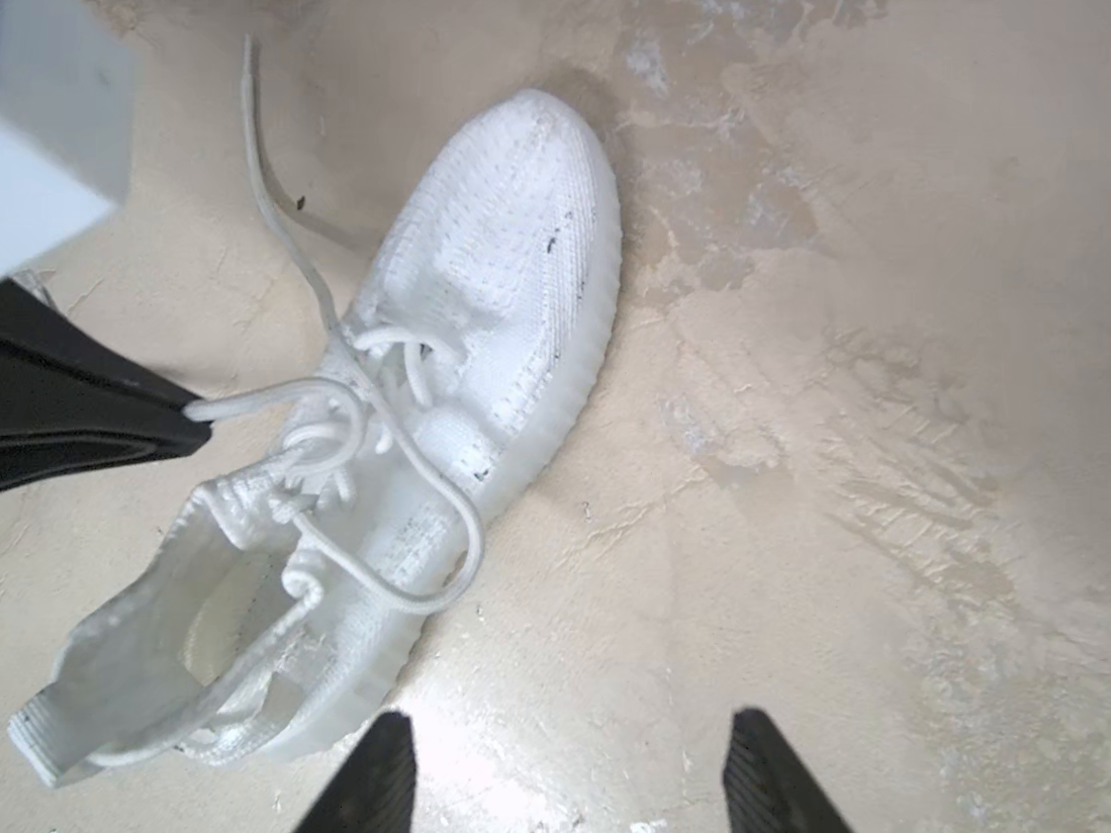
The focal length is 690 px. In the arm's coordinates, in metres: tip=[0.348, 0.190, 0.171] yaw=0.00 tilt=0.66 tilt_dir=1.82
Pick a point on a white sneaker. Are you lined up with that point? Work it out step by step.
White sneaker: pixel (294, 583)
Where the gripper would land if lowered straight down: (647, 597)
Offset right in the picture ≈ -0.097 m
Offset up in the picture ≈ 0.010 m
Picture right, in the arm's axes = (cos(yaw), sin(yaw)) = (cos(0.00), sin(0.00)) = (1.000, 0.000)
Picture up, in the arm's axes = (-sin(yaw), cos(yaw)) = (0.000, 1.000)
Move = offset right · picture right + offset up · picture up = -0.097 · (1.000, 0.000) + 0.010 · (0.000, 1.000) = (-0.097, 0.010) m
Target = tip + move = (0.348, 0.190) + (-0.097, 0.010) = (0.251, 0.200) m
Distance to move = √((-0.097)² + 0.010²) = 0.098 m
Lined up (within 0.02 m)? 0.098 ≥ 0.02, so no
